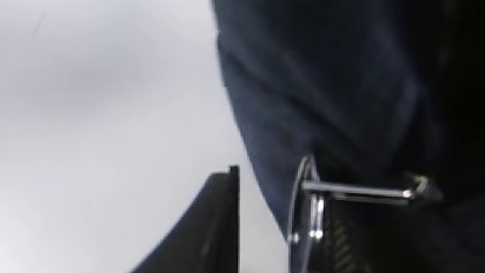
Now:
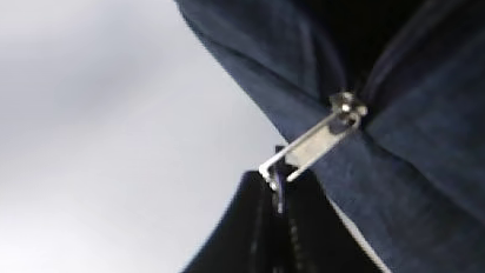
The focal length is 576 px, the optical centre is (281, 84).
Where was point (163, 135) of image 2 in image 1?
[138, 167]
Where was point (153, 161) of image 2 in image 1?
[119, 193]
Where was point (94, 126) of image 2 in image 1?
[64, 136]
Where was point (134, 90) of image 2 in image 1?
[121, 109]
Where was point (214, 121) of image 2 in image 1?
[199, 167]
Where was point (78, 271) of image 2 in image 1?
out of view
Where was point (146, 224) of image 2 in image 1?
[91, 262]
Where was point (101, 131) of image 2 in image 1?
[71, 143]
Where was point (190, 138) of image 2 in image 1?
[167, 178]
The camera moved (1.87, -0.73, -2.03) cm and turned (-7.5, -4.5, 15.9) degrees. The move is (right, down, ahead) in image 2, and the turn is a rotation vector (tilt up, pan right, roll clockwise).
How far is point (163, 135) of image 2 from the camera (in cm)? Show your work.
In image 1: (138, 167)
Lens distortion: small
With the camera's turn undone = (138, 167) rotated by (7.5, 4.5, -15.9) degrees = (203, 120)
Shift in x = 203 - 163 = 40 px
Pixels from centre = 203 - 281 = -78 px
Depth = (focal length * move right - pixels from centre * move ahead) / shift = (576 * 1.87 - (-78) * (-2.03)) / 40 = (1077.12 - 158.34) / 40 = 918.78 / 40 = 23.0 cm
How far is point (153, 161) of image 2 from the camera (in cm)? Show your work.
In image 1: (119, 193)
Lens distortion: small
With the camera's turn undone = (119, 193) rotated by (7.5, 4.5, -15.9) degrees = (193, 149)
Shift in x = 193 - 153 = 40 px
Pixels from centre = 193 - 281 = -88 px
Depth = (focal length * move right - pixels from centre * move ahead) / shift = (576 * 1.87 - (-88) * (-2.03)) / 40 = (1077.12 - 178.64) / 40 = 898.48 / 40 = 22.5 cm
